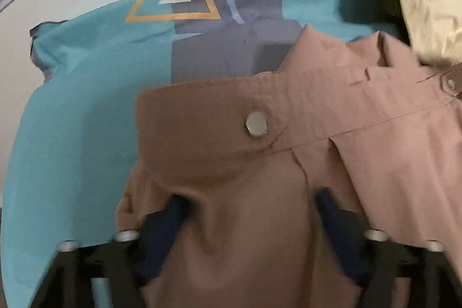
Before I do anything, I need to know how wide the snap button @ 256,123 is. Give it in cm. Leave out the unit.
1.1
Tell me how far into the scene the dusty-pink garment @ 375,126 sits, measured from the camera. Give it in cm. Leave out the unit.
12.8
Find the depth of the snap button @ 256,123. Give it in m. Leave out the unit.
0.111
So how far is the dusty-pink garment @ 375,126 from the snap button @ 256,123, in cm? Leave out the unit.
8.1
